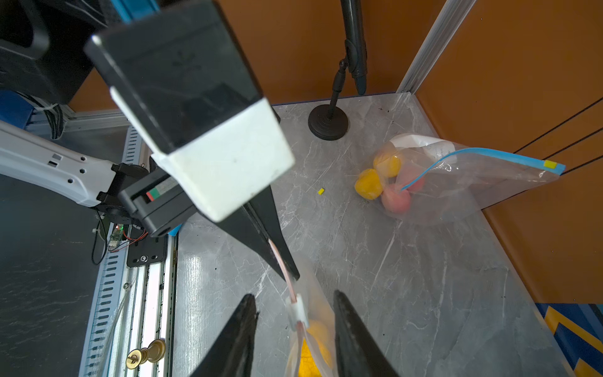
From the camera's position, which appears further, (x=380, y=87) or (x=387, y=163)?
(x=380, y=87)

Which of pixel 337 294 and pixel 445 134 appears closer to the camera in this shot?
pixel 337 294

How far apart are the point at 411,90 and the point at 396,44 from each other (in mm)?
177

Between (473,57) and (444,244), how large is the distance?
427 millimetres

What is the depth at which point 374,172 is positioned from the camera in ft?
1.552

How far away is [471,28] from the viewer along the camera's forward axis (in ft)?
1.660

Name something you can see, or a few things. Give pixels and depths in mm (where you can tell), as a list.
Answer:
- white slider (298, 310)
- microphone stand (327, 122): 588 mm

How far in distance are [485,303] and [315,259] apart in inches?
14.01

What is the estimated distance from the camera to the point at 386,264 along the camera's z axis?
1.482 feet

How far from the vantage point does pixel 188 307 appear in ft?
1.308

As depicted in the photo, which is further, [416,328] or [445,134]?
[445,134]

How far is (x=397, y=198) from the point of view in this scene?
46.0 centimetres

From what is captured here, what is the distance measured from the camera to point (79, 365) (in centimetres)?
35.4

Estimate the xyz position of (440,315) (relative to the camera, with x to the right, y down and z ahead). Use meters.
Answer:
(0.288, 0.242, 0.417)

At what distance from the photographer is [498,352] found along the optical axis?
0.396 metres

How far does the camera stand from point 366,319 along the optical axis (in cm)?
40.7

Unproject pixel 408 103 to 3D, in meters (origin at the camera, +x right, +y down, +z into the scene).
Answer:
(0.357, -0.236, 0.663)

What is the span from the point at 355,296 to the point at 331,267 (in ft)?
0.221
